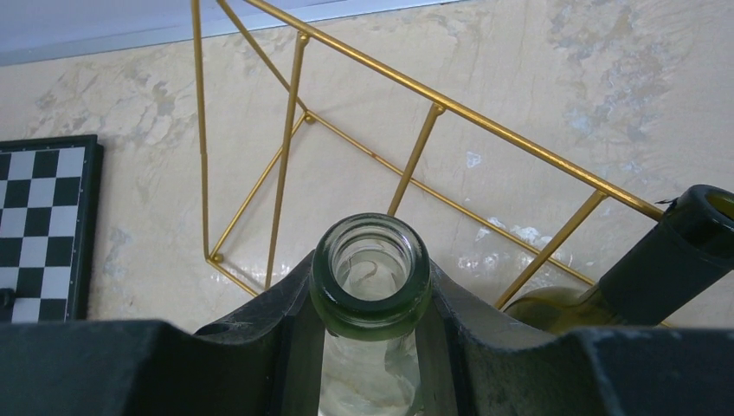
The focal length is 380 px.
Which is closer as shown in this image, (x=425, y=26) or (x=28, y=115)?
(x=425, y=26)

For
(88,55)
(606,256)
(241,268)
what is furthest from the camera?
(88,55)

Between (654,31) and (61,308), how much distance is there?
2.284ft

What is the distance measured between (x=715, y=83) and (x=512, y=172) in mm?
204

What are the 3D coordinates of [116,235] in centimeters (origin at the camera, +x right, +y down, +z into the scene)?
(-30.8, 2.6, 44.4)

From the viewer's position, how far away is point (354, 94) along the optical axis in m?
0.416

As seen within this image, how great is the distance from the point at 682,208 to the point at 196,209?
1.421ft

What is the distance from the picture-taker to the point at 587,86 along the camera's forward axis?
1.223 feet

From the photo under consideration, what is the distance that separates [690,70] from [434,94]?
337mm

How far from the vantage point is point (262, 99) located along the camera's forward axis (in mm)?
436

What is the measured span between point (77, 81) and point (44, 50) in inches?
3.21

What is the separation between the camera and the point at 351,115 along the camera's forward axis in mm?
413

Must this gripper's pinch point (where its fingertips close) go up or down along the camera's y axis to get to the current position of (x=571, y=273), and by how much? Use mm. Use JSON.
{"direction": "down", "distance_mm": 29}

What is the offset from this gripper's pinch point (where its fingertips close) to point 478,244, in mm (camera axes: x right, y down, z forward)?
(104, 5, 221)

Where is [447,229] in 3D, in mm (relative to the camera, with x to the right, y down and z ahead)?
(73, 16, 377)

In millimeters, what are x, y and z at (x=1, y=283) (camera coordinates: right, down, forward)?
(-438, 83, 437)

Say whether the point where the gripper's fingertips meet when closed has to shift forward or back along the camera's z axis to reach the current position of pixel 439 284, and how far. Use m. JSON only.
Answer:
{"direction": "back", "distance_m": 0.042}

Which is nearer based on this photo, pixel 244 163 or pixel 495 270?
pixel 495 270

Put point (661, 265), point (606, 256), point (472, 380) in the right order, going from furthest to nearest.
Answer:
point (606, 256), point (661, 265), point (472, 380)

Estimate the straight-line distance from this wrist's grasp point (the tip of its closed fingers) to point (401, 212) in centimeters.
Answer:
24.2

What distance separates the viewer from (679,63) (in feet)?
1.184

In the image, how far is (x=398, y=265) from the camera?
130 millimetres

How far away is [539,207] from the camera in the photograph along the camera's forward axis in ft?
1.195

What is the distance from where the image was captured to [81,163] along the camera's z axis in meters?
0.444

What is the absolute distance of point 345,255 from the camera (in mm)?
128

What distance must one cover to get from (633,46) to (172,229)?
1.735ft

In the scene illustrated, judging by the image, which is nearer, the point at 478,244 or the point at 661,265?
the point at 661,265
